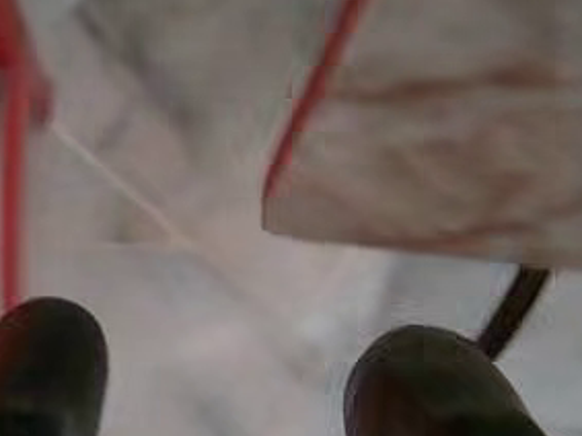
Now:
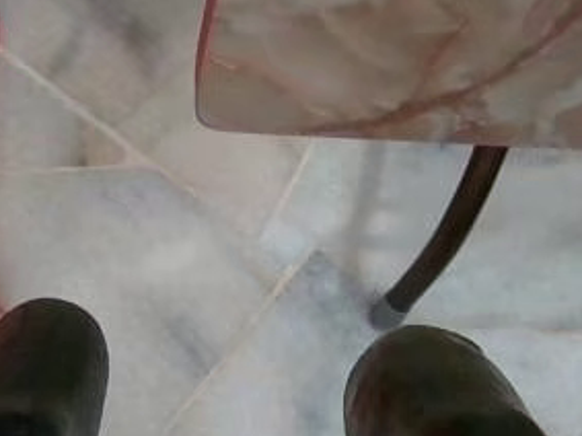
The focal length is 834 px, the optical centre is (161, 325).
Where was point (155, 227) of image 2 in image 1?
[193, 309]
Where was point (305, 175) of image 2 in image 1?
[345, 268]
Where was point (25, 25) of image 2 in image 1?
[77, 102]
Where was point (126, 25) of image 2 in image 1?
[176, 108]
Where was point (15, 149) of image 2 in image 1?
[59, 222]
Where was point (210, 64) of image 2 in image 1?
[285, 182]
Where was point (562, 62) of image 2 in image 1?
out of view
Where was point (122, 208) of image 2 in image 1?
[161, 288]
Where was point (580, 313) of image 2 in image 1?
out of view
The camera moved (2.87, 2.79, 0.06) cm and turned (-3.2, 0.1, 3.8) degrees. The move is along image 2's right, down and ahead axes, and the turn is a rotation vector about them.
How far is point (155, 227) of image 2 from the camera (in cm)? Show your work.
In image 1: (193, 309)
Lens distortion: small
With the camera's turn undone = (193, 309) rotated by (3.2, -0.1, -3.8) degrees = (189, 260)
Parallax in x = 189 - 155 = 34 px
Pixels from centre = 189 - 161 = 28 px
Depth = (focal length * move right - pixels from centre * move ahead) / parallax = (834 * 2.87 - 28 * 0.06) / 34 = (2393.58 - 1.68) / 34 = 2391.9 / 34 = 70.4 cm
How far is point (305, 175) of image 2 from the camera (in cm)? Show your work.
In image 1: (345, 268)
Lens distortion: small
With the camera's turn undone = (345, 268) rotated by (3.2, -0.1, -3.8) degrees = (339, 209)
Parallax in x = 339 - 305 = 34 px
Pixels from centre = 339 - 161 = 178 px
Depth = (focal length * move right - pixels from centre * move ahead) / parallax = (834 * 2.87 - 178 * 0.06) / 34 = (2393.58 - 10.68) / 34 = 2382.9 / 34 = 70.1 cm
